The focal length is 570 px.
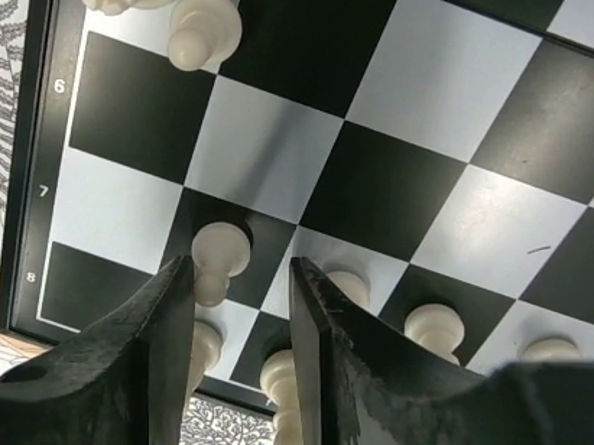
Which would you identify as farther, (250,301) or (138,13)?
(250,301)

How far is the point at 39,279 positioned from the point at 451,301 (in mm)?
120

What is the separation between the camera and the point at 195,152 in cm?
14.0

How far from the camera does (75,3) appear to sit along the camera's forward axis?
12.2 cm

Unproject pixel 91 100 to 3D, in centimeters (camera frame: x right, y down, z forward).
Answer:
(-5.1, -3.0, 13.4)

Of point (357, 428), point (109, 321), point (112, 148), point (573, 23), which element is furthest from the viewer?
point (112, 148)

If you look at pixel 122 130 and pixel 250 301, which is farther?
pixel 250 301

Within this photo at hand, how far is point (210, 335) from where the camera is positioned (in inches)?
6.61

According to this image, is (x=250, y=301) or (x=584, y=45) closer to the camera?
(x=584, y=45)

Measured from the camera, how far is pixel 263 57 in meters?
0.13

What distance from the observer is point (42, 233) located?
0.512ft

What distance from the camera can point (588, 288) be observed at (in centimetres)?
15.6

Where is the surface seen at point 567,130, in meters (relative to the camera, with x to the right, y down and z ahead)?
(0.061, -0.021, 0.133)

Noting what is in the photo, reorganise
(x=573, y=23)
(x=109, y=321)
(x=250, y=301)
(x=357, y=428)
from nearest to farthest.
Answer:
(x=357, y=428) → (x=109, y=321) → (x=573, y=23) → (x=250, y=301)

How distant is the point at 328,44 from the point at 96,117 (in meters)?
0.06

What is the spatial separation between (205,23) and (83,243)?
77mm

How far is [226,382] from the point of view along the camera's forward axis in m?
0.18

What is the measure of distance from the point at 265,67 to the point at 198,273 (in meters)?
0.06

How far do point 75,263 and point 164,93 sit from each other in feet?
0.20

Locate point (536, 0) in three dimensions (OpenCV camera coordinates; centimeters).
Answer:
(4.9, -4.5, 11.8)

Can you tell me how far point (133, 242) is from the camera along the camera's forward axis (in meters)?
0.16

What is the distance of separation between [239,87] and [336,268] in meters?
0.06

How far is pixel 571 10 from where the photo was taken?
119mm
